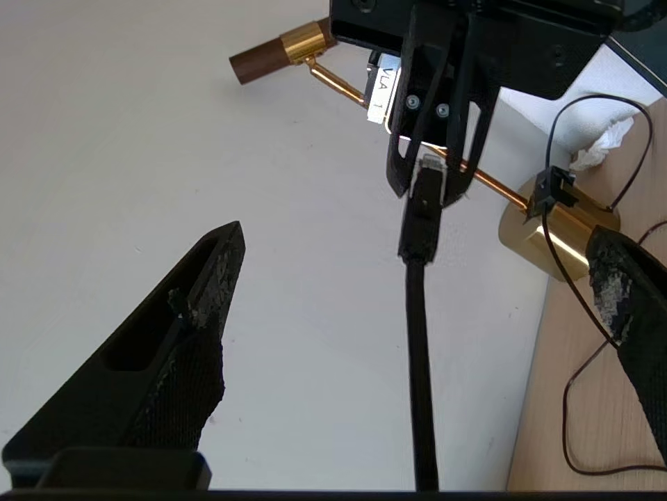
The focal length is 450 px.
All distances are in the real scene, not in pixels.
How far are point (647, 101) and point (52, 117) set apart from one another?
749 mm

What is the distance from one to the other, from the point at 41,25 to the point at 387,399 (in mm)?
565

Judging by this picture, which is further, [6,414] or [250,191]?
[250,191]

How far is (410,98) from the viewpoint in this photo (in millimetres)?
161

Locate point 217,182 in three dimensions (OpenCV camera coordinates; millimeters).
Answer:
(-128, -76, 524)

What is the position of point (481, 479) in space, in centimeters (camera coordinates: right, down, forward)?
(16.5, 25.4, 48.3)

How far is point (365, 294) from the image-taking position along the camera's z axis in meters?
0.52

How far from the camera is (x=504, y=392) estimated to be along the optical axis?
531 millimetres

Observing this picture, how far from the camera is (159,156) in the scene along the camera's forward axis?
0.52 m

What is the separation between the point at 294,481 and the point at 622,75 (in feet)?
2.16

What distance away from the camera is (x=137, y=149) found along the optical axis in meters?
0.51

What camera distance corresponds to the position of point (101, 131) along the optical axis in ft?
1.67

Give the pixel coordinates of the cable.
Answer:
(418, 348)

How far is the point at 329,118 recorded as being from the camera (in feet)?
2.00

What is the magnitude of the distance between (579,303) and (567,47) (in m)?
0.44

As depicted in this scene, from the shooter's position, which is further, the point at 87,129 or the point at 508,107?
the point at 508,107

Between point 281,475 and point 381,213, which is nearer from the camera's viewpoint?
point 281,475

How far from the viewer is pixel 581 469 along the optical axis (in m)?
0.41
